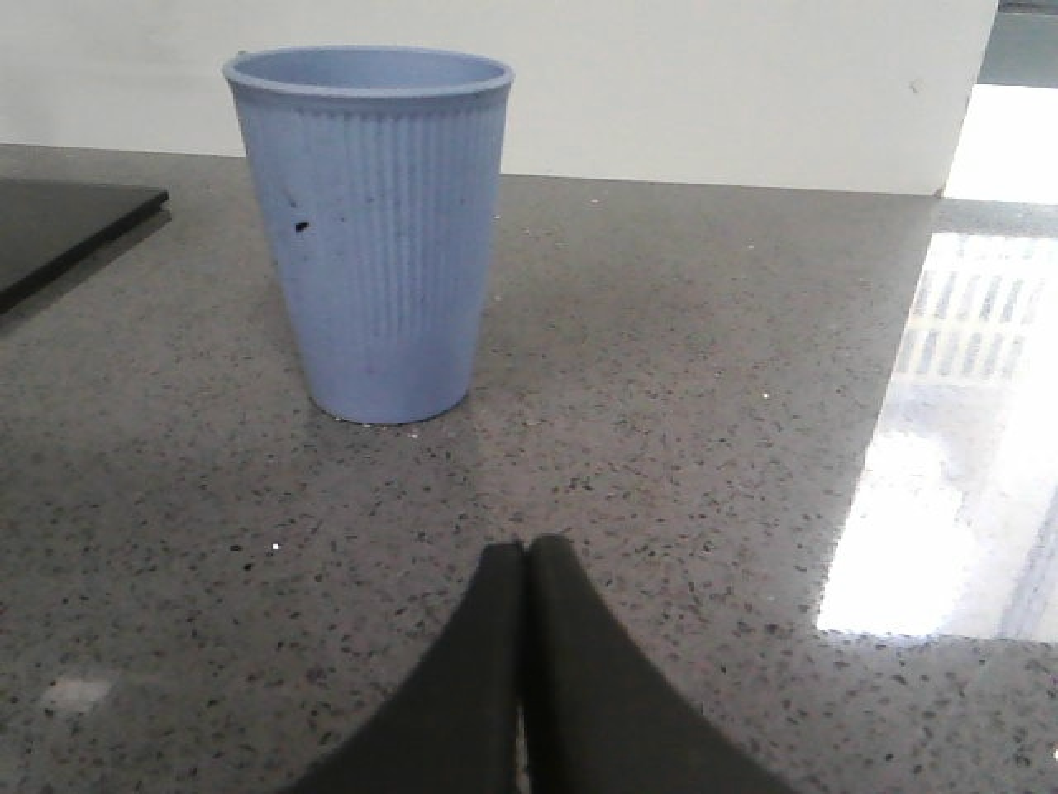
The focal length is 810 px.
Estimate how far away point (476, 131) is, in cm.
22.6
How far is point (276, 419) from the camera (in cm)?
27.2
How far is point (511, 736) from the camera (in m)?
0.072
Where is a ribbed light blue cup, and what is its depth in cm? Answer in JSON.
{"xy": [372, 141], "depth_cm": 21.3}
